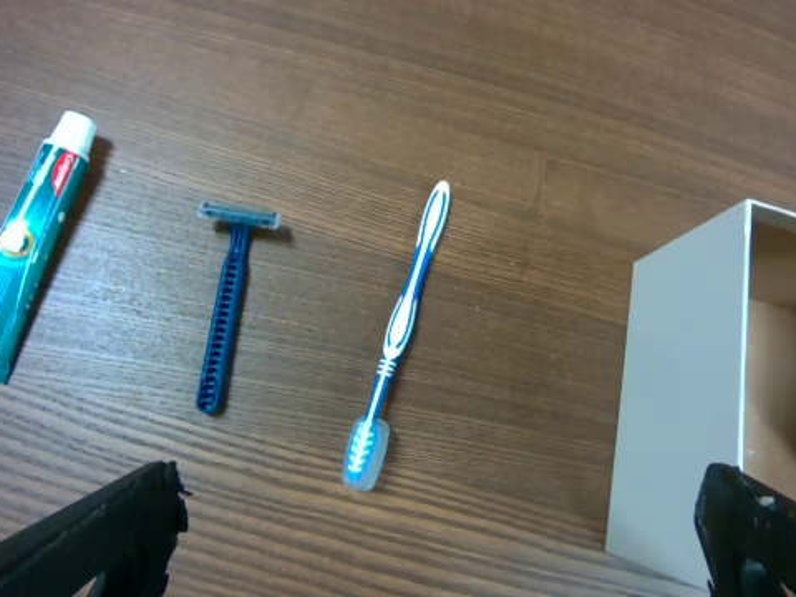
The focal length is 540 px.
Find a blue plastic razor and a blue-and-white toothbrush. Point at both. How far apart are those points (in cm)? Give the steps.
Blue plastic razor: pixel (239, 218), depth ~ 29.6 cm
Blue-and-white toothbrush: pixel (368, 438), depth ~ 27.6 cm
Offset across the image ~ 13.8 cm
Depth offset = 29.6 - 27.6 = 2.0 cm
Distance = sqrt(offset across the image**2 + depth offset**2) = sqrt(13.8**2 + 2.0**2) = 13.9 cm
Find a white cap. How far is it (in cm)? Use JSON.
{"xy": [73, 131], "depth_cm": 28.4}
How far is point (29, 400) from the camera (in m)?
0.27
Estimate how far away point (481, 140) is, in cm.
36.1
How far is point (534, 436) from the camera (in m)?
0.32
